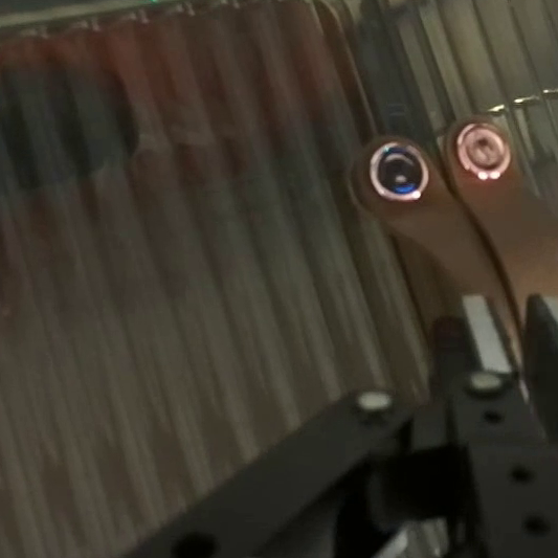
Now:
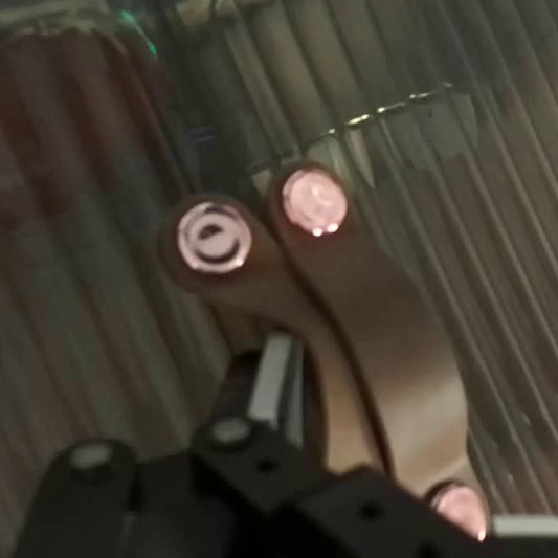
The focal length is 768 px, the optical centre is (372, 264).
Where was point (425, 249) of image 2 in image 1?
out of view
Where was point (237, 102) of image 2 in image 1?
[421, 72]
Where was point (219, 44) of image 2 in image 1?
[411, 20]
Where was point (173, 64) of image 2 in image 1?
[370, 35]
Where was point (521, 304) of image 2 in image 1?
out of view
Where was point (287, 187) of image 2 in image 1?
[460, 138]
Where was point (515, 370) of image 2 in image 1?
out of view
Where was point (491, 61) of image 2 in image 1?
out of view
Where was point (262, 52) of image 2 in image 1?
[445, 31]
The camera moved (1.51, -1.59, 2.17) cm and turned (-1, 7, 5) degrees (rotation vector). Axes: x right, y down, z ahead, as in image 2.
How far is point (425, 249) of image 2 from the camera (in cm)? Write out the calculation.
In image 1: out of view, so can't triangulate
Depth by eye ≈ 19.1 cm
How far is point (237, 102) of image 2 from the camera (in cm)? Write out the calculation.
In image 1: (421, 72)
Lens distortion: small
Corrected for the turn = (421, 72) rotated by (1, -7, -5) degrees = (310, 58)
Parallax in x = 310 − 237 = 73 px
Pixels from centre = 310 − 372 = -62 px
Depth = (focal length × move right − pixels from centre × move ahead) ÷ parallax = (768 × 1.51 − (-62) × 2.17) ÷ 73 = (1159.68 − (-134.54)) ÷ 73 = 1294.22 ÷ 73 = 17.7 cm
